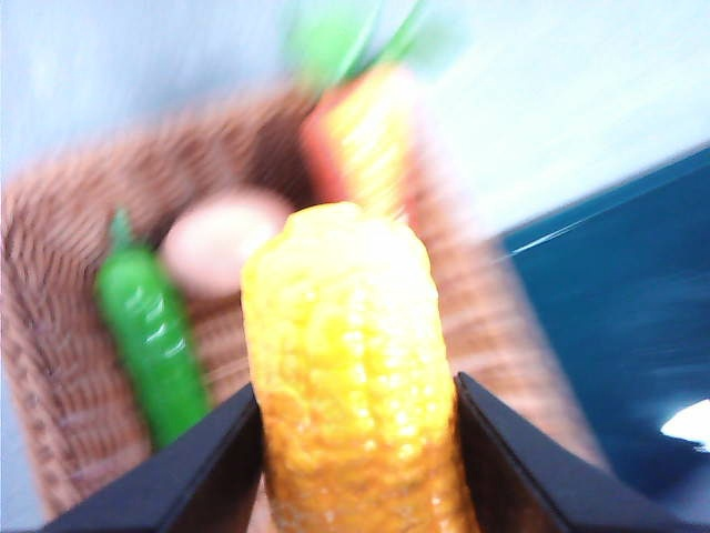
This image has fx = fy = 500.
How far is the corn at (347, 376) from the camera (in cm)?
10.0
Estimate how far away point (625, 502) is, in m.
0.070
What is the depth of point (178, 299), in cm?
23.5
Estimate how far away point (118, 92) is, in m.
0.289
